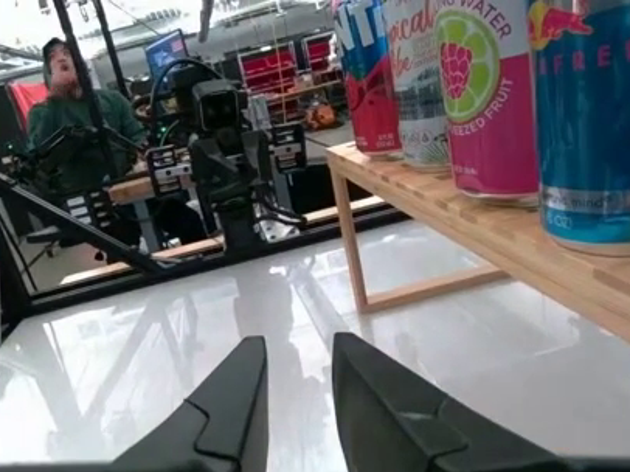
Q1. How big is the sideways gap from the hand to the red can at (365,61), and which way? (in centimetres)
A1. right by 6.6

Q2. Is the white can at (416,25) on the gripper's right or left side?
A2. right

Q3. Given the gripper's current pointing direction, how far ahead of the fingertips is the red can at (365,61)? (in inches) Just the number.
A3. 10.5

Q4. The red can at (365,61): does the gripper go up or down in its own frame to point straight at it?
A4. up

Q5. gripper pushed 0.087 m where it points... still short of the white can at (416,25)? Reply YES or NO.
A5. YES

